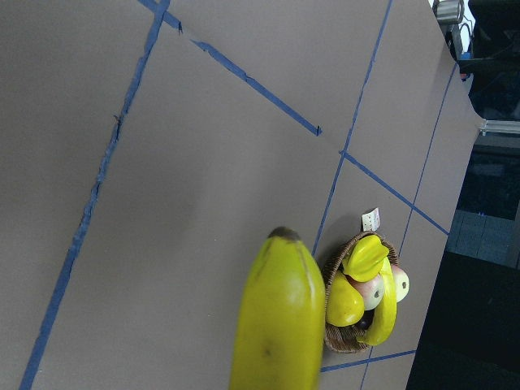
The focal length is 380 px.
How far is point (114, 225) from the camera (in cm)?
35.8
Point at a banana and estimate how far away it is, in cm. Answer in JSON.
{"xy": [280, 329], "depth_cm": 12.9}
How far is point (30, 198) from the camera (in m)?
0.300
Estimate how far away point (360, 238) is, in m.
0.663
